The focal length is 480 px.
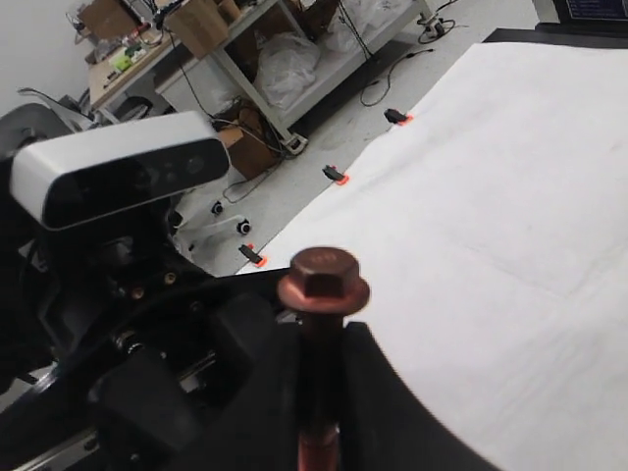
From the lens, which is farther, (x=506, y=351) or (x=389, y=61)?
(x=389, y=61)

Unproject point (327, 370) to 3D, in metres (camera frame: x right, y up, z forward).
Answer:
(0.002, -0.034, 0.104)

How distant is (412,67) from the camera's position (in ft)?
6.904

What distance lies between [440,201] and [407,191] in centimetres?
4.7

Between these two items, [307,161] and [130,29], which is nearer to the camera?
[307,161]

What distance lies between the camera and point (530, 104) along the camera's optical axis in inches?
20.84

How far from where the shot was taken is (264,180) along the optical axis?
2.232 m

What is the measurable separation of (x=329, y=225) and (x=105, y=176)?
0.442m

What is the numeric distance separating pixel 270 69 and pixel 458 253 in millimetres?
2019

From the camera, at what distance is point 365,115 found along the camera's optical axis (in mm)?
2082

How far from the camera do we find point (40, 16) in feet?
9.641

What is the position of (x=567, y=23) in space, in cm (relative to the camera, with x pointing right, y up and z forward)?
(30.5, 23.4, 59.0)

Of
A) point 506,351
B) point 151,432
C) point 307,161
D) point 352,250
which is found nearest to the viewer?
point 151,432

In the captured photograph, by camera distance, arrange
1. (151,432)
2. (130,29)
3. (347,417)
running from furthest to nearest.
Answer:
(130,29) → (151,432) → (347,417)

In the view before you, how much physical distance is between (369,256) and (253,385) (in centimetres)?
43.6

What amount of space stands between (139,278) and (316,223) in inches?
17.24

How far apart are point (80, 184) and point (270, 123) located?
2.049 m

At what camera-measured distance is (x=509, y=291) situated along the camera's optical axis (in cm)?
40.2

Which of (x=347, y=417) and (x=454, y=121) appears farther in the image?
(x=454, y=121)

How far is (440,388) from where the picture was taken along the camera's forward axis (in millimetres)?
384

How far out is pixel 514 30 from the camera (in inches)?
25.10

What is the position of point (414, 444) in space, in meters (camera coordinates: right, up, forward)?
(0.014, -0.033, 0.069)

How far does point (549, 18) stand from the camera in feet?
2.013
